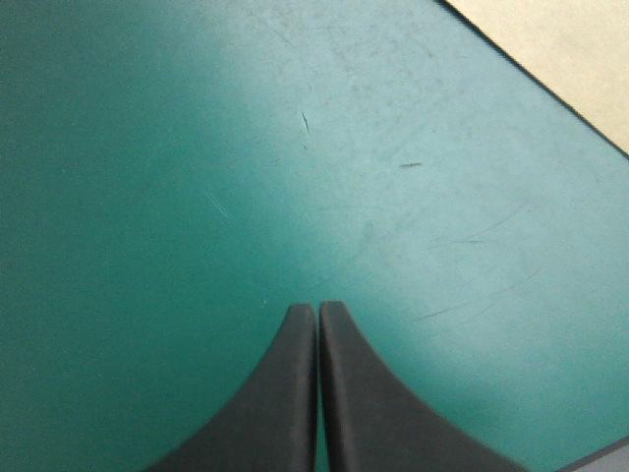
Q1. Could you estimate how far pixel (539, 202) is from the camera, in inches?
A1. 7.9 in

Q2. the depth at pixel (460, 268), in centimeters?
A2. 20.0 cm

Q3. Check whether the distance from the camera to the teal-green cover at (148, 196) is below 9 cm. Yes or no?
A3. No

